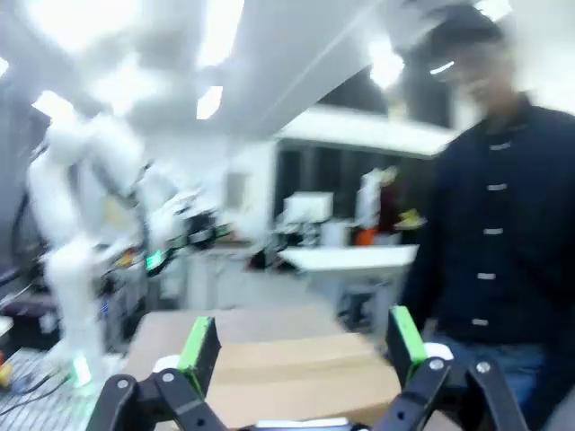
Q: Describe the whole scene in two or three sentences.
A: A blurry view of a bright indoor workspace shows a large white robot arm on the left and a person in a dark buttoned jacket on the right. Two black gripper fingers with green pads reach in from the bottom, in front of a flat tan surface. Behind them are a white table, assorted equipment and dark windows or panels, with bright lights on the ceiling.
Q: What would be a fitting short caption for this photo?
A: Robot arm and person in a bright workspace
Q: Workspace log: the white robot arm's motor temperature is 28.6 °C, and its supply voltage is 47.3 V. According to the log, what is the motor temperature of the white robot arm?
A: 28.6 °C
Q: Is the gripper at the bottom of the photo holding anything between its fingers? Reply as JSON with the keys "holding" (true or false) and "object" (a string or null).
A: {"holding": false, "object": null}
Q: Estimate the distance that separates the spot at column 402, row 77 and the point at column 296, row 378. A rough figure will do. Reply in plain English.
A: The 3D distance between the spot at column 402, row 77 and the point at column 296, row 378 comes to 5.1 metres.
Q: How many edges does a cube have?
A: A cube has twelve edges.
